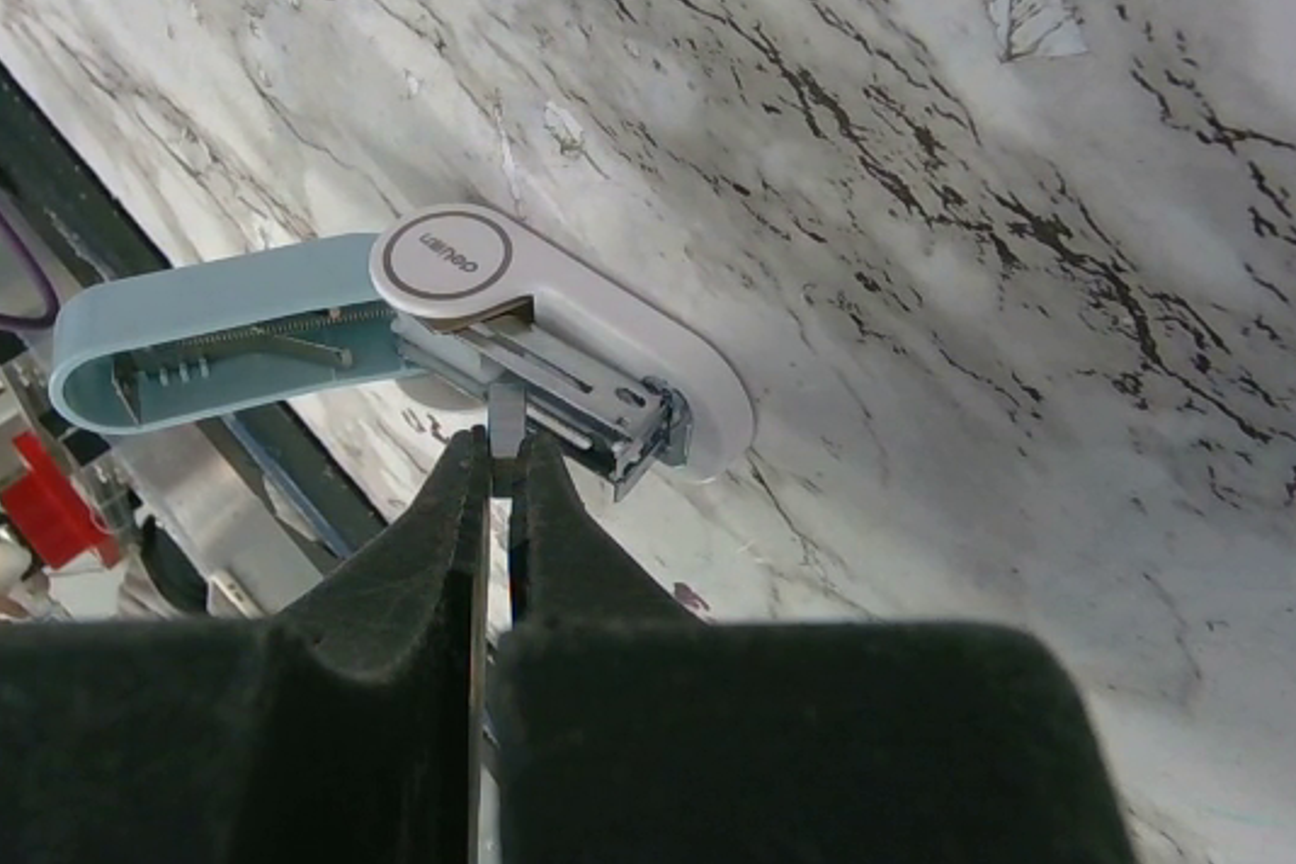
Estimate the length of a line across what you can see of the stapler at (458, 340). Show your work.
Physical span ~ 10.4 cm
Endpoints: (77, 294), (735, 374)
Span in the image = sqrt((735 - 77)**2 + (374 - 294)**2) = 663 px
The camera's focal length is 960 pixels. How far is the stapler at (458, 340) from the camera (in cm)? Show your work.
Depth = focal length * physical span / span in the image = 960 * 10.4 / 663 = 15.1 cm
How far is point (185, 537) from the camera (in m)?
0.79
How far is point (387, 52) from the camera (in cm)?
16.0
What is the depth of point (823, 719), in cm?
3.1
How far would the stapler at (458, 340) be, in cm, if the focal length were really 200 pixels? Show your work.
Depth = focal length * physical span / span in the image = 200 * 10.4 / 663 = 3.1 cm
